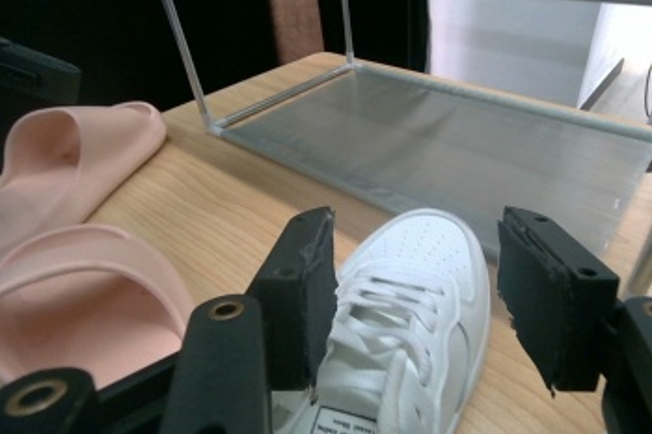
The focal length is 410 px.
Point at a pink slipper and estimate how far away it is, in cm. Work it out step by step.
Location: (82, 162)
Endpoints: (33, 112), (86, 214)
Size in the image = sqrt((86 - 33)^2 + (214 - 112)^2) = 115 px
Physical size ≈ 11.1 cm
Depth = focal length * physical size / size in the image = 410 * 11.1 / 115 = 39.6 cm
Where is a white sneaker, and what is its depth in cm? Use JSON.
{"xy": [399, 371], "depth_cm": 13.8}
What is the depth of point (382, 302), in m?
0.184
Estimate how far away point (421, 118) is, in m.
0.493
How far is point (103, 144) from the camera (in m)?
0.406
